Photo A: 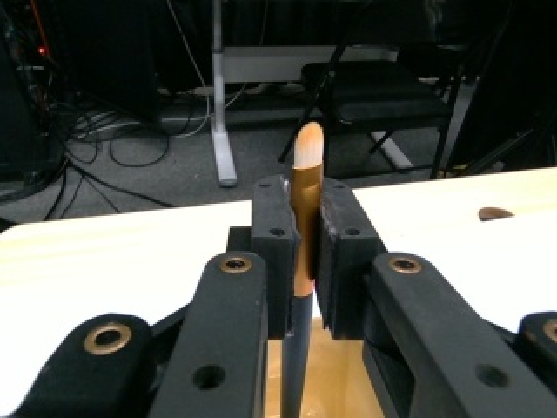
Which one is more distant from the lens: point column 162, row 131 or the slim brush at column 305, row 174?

point column 162, row 131

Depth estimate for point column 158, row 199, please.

~4.4ft

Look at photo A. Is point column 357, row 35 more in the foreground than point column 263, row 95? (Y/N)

Y

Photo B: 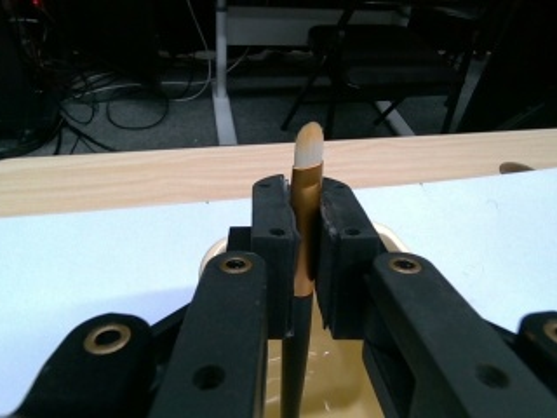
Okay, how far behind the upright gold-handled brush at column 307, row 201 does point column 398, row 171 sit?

~1.0ft

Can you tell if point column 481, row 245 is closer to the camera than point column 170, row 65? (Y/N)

Y

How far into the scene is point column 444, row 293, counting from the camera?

~0.2ft

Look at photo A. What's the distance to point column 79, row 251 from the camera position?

~1.1ft

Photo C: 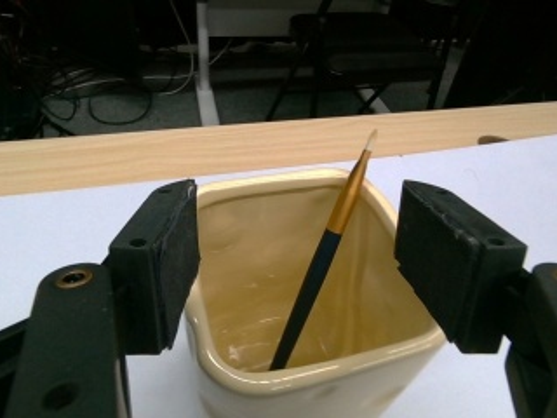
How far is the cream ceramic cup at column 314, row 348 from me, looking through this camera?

~0.7ft

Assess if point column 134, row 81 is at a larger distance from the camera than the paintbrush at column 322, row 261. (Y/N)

Y

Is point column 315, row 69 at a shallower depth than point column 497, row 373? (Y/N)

N

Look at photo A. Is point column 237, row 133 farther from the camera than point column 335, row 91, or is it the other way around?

point column 237, row 133

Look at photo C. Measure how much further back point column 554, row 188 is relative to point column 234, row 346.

~0.5ft

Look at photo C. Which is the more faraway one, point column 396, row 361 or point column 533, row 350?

point column 396, row 361

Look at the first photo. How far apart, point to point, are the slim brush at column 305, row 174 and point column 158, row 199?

~4.3ft

